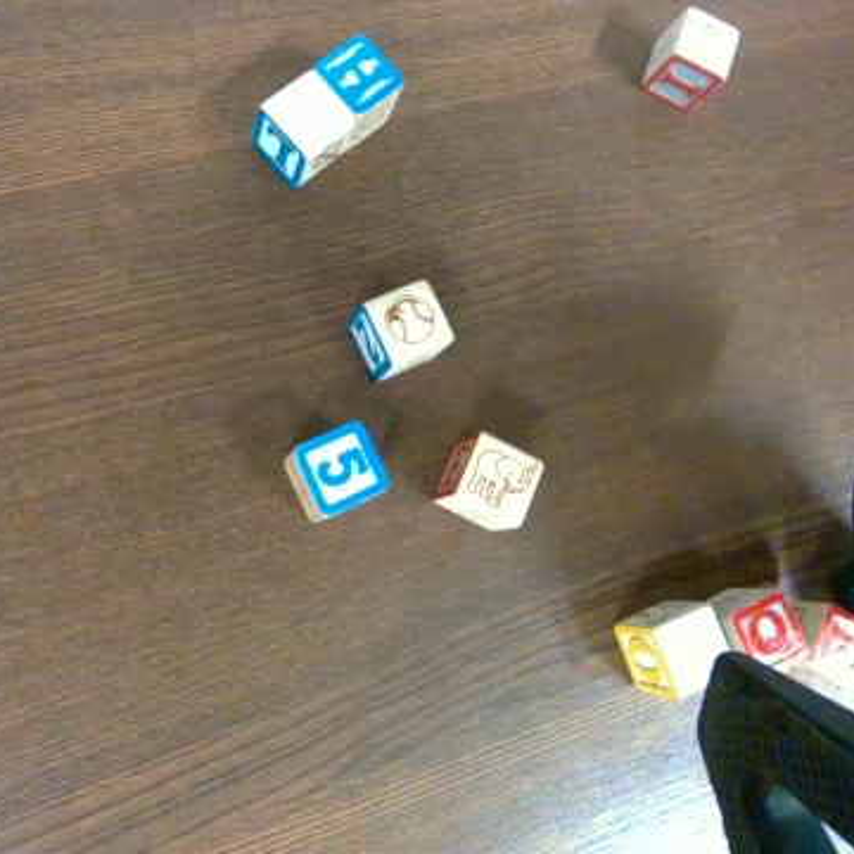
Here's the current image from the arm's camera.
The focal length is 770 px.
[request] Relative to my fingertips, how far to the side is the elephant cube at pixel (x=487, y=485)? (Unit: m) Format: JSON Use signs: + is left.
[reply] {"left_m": -0.064}
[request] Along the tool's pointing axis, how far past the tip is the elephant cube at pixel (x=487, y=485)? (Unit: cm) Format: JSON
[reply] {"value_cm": 20.1}
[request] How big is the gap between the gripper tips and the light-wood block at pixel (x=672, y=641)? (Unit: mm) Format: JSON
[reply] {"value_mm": 266}
